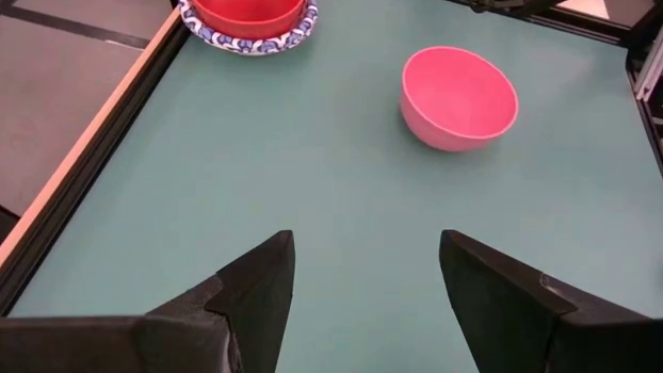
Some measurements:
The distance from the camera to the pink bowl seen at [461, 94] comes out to 48 centimetres.
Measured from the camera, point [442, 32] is 60 centimetres away.
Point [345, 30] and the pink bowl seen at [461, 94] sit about 22 centimetres from each other.
